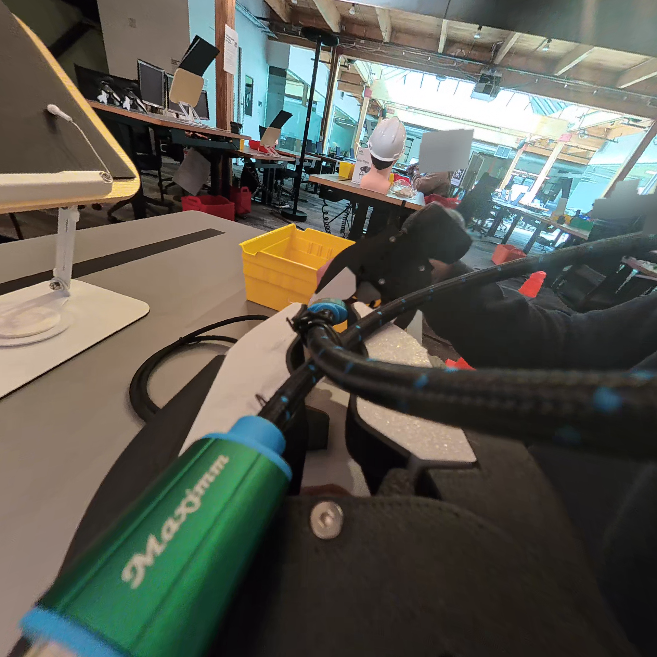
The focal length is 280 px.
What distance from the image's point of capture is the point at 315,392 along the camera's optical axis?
35.0 centimetres

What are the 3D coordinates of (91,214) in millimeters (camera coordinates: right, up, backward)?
(-2156, 1037, -2505)

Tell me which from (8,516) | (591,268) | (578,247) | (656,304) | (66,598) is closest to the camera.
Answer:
(66,598)

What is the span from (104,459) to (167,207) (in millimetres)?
3576

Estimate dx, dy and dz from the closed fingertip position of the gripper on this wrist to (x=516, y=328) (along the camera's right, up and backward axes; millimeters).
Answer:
(235, -11, -202)

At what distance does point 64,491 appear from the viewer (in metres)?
0.213

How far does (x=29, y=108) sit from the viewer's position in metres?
0.292

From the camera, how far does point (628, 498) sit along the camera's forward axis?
0.590 feet

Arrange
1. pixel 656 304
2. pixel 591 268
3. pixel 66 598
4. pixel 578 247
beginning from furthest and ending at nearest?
pixel 591 268
pixel 656 304
pixel 578 247
pixel 66 598

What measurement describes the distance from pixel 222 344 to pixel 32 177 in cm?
24.5

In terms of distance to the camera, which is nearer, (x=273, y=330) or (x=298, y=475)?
(x=273, y=330)

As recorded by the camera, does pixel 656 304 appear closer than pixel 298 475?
No

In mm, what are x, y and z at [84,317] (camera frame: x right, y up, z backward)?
(-329, 15, -371)

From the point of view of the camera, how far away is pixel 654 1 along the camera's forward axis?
255.4 centimetres

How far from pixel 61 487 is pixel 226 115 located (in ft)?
16.462

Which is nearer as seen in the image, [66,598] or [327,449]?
[66,598]

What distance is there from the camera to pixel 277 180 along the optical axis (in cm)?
440.1

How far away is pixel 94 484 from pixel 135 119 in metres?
2.593

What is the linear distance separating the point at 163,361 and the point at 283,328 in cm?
30.1

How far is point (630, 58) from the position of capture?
402.5cm

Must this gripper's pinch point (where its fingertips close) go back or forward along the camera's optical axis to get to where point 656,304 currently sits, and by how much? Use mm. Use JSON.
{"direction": "forward", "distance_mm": 150}

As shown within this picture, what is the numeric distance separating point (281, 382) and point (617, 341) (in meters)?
0.408

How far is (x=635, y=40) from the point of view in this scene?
2.707m

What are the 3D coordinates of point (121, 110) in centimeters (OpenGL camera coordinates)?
(-138.8, 145.9, -184.7)

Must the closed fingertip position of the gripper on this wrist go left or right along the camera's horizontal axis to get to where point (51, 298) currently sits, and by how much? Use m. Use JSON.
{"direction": "left", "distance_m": 0.383}

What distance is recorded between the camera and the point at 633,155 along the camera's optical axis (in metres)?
4.778

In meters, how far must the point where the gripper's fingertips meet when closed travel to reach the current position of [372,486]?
0.192
